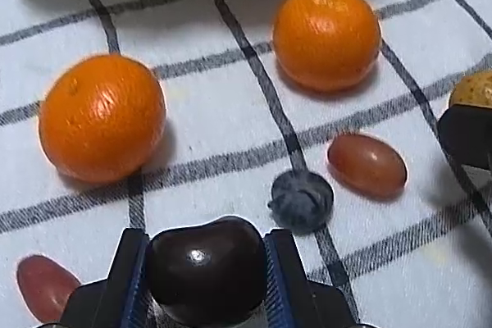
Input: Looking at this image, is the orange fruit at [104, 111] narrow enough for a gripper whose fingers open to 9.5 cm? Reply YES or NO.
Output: YES.
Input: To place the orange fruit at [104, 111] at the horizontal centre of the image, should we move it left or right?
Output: Right.
